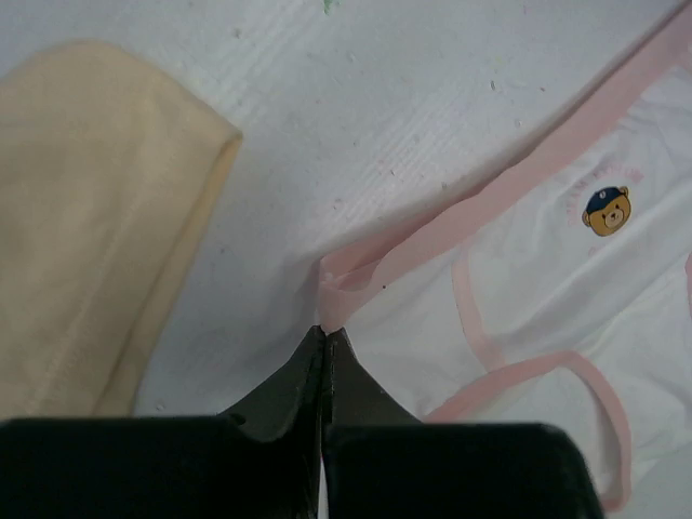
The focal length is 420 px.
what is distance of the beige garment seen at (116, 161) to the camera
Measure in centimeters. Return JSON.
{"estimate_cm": 12.6}
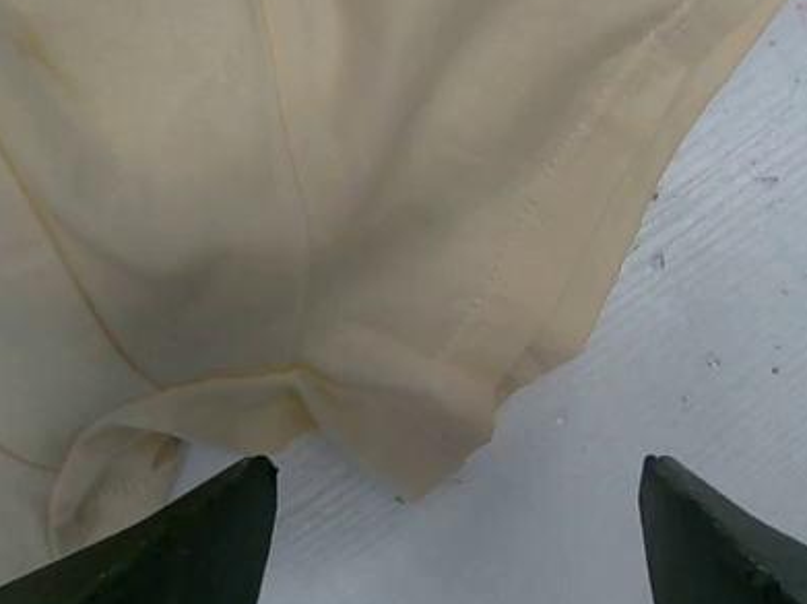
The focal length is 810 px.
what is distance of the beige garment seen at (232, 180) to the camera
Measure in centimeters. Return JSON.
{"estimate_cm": 13.0}
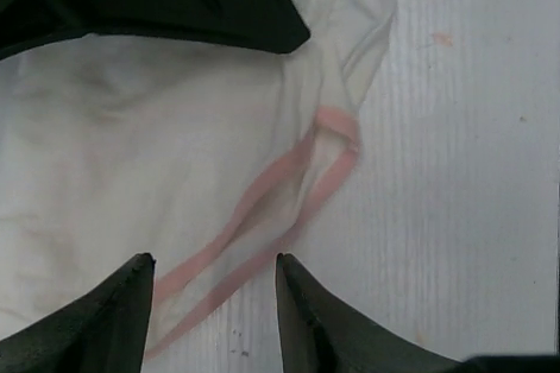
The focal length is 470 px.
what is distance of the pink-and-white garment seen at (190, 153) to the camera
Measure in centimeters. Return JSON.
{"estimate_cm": 21.0}
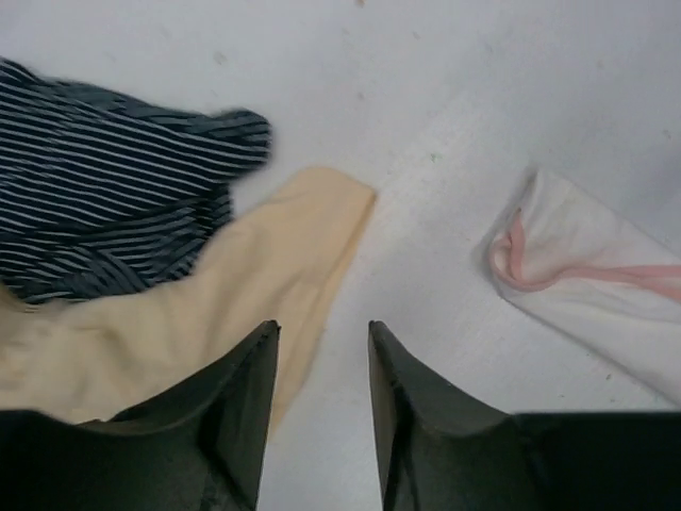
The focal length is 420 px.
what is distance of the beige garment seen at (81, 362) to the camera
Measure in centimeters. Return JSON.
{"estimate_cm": 25.6}
